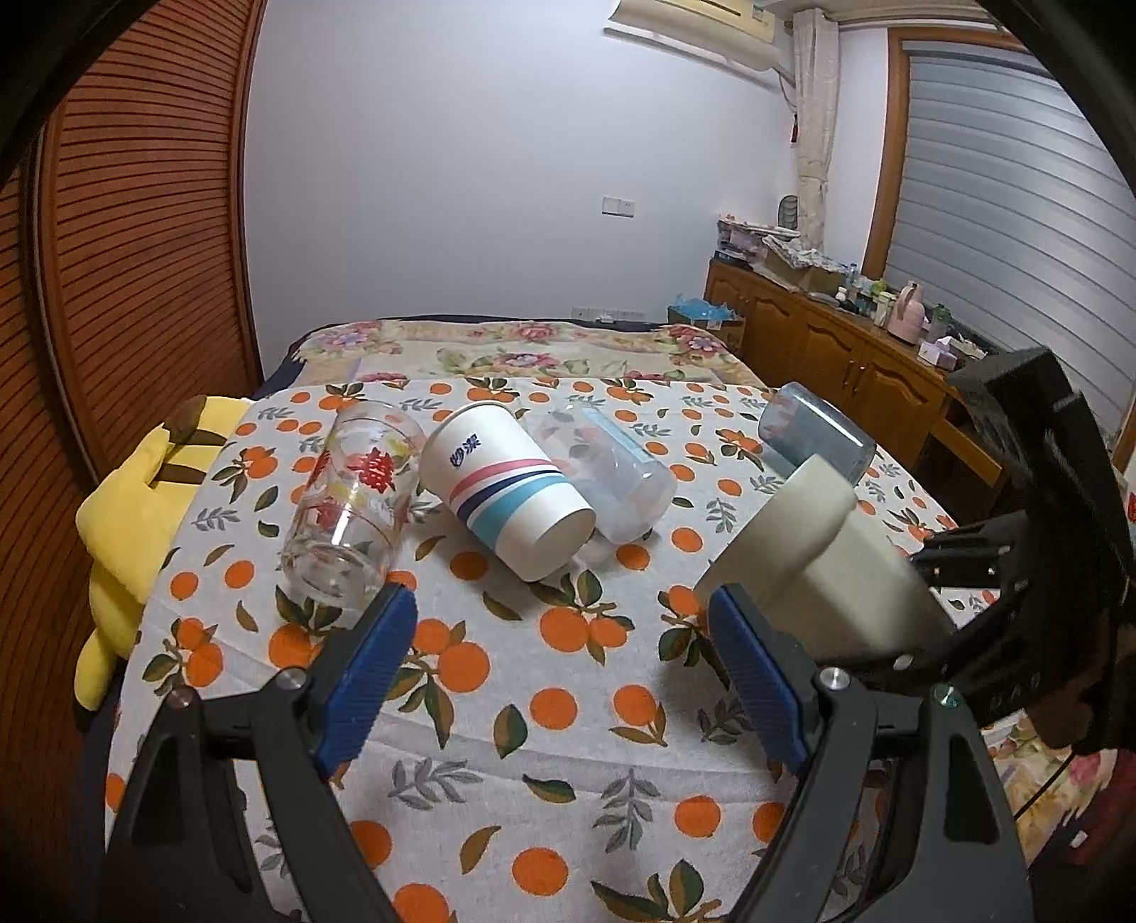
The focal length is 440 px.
- In this picture, how far from the camera is the cabinet at (853, 363) (inches)? Answer in a sentence.
- Measured from the camera, the cabinet at (853, 363) is 53.4 inches away.
- Does this frame include the blue translucent cup? (Y/N)
- Y
- Where in the image do you see a floral cover, and how far from the camera (in inches)?
- (512, 352), 46.7 inches
- At which pixel can you see an orange-print tablecloth, and how far away, in inches?
- (498, 682), 7.0 inches
